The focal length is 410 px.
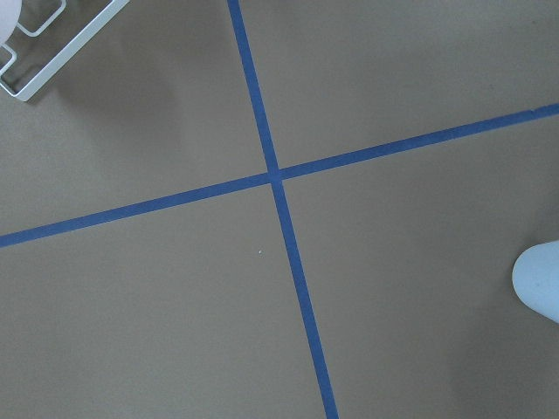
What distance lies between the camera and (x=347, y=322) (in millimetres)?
352

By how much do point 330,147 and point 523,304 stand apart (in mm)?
215

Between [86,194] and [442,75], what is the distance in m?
0.335

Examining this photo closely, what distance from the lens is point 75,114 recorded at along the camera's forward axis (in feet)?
1.210

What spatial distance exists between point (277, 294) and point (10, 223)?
0.248m

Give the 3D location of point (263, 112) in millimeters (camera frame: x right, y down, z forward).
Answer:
(-15, -89, 364)

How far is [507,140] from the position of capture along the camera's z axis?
14.07 inches

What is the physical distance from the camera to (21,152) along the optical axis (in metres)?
0.368

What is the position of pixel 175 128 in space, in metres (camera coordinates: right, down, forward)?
(-0.094, -0.075, 0.366)

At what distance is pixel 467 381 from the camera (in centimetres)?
34.7

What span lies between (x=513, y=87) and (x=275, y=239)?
0.822 feet

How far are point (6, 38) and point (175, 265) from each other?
0.693ft

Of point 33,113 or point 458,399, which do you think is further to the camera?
point 33,113

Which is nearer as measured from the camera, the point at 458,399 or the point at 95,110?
the point at 458,399

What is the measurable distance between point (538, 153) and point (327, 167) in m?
0.186

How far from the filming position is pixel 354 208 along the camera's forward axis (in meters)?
0.357

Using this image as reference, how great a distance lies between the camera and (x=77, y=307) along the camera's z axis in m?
0.358

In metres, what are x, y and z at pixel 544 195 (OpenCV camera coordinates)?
(0.231, -0.015, 0.354)

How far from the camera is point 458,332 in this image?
1.146 ft

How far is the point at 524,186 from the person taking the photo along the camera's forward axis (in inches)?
13.98
